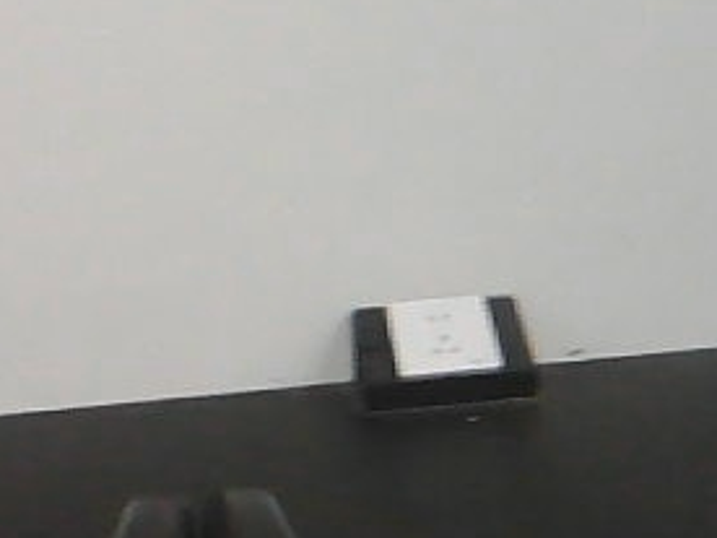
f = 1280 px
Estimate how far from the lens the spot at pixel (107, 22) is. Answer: 105.5 centimetres
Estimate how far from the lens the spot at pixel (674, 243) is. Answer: 118.2 centimetres
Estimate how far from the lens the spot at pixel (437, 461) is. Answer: 93.7 centimetres
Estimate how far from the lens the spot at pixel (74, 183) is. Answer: 108.7 centimetres
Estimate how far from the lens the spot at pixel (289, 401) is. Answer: 108.7 centimetres
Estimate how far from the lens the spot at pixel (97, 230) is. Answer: 110.2 centimetres
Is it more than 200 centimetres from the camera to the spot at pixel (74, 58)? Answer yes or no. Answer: no
